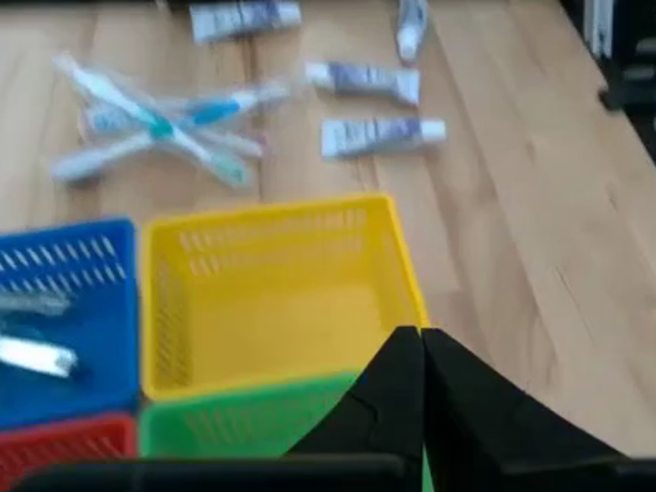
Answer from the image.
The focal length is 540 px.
Q: How far is point (497, 100) to point (212, 77), in inches? Answer in JSON.
A: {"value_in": 9.9}
Q: How far back from the lens is point (212, 77), in inches? Answer in JSON.
A: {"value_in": 19.0}
Q: Check if point (209, 197) is closer to camera than point (189, 236). Answer in JSON.
A: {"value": false}
Q: Quick one: depth of point (497, 100), in inches? Answer in JSON.
A: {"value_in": 18.6}
Q: Find the distance between point (499, 143) and the camera. Use inches. Answer in JSON.
A: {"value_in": 17.5}
Q: Point (501, 380) and point (297, 12): which of them is farther from the lens? Answer in JSON.
A: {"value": "point (297, 12)"}
